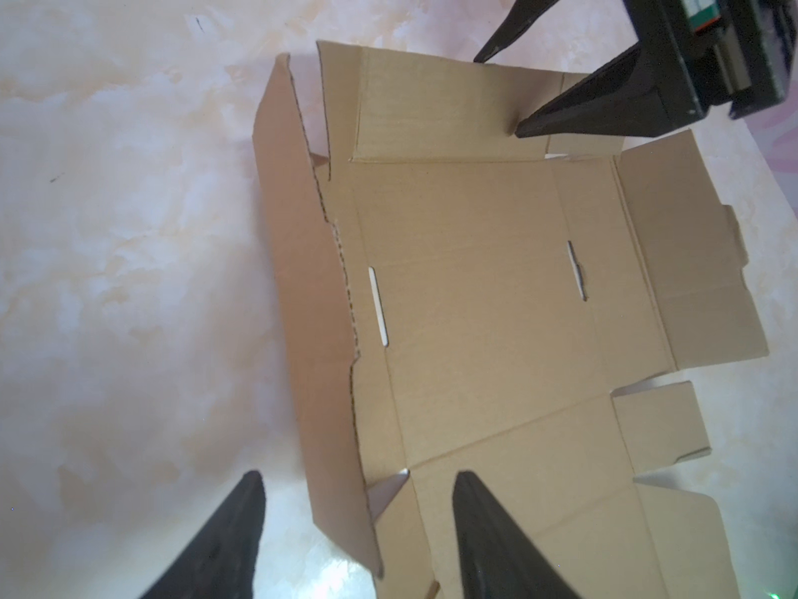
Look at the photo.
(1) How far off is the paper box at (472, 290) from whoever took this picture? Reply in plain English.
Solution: That's 19.4 cm.
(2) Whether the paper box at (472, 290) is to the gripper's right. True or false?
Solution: True.
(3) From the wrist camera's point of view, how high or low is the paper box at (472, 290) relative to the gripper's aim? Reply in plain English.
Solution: The paper box at (472, 290) is 0.5 cm up.
